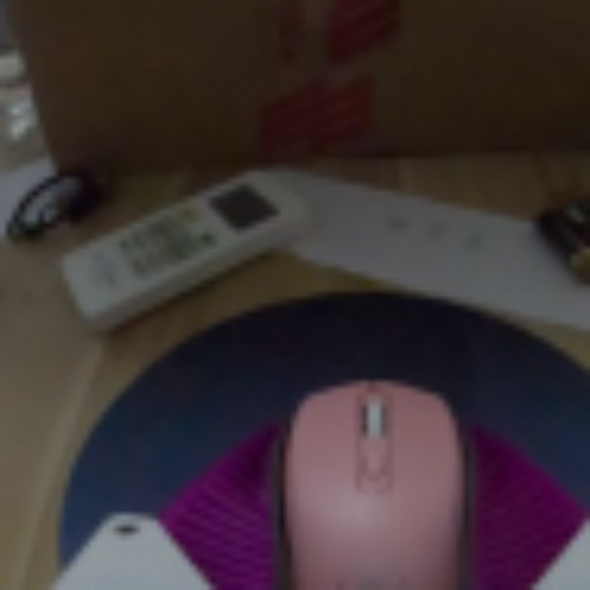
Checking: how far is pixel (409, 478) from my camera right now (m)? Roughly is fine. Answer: 0.11 meters or so.
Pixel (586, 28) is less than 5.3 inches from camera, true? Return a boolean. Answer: false
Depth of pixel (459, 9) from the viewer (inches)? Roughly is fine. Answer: I'd say 11 inches.
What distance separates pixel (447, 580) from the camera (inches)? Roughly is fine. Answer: 4 inches.
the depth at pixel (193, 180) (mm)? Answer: Estimated at 359 millimeters.
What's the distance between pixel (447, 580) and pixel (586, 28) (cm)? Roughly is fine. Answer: That's roughly 33 centimeters.
